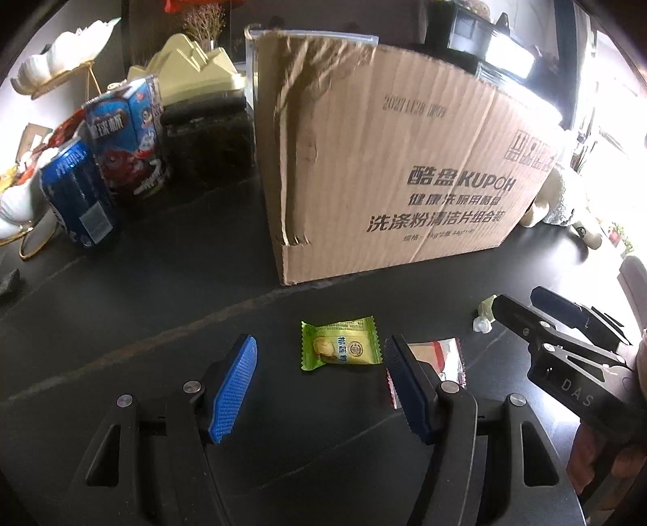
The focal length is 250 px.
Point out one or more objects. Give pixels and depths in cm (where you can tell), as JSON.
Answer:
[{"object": "cardboard box", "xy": [388, 170], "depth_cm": 10.8}, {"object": "green packet", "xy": [341, 344], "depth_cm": 13.9}, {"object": "cans", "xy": [81, 194]}, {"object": "dark table", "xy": [121, 307], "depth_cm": 15.0}]

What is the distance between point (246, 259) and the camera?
0.613 ft

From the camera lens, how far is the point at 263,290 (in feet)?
0.565

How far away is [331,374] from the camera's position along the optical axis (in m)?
0.140

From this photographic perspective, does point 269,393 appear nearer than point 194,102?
Yes

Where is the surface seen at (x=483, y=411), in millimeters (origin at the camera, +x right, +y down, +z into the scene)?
(57, 47, 63)

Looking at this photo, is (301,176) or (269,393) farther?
(269,393)

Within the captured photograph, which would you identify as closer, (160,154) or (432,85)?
(432,85)

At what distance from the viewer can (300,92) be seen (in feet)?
0.228

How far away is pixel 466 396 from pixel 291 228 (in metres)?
0.109

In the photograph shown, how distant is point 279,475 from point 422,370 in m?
0.096

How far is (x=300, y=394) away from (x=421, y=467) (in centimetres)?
8.8

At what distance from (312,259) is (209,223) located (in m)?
0.118

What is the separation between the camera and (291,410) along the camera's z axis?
12.6 centimetres

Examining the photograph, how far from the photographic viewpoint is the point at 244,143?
0.797ft

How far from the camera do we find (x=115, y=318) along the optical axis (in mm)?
144

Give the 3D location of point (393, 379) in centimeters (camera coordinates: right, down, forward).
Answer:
(3.3, 4.7, 10.1)

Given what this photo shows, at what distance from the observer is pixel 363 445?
115 millimetres
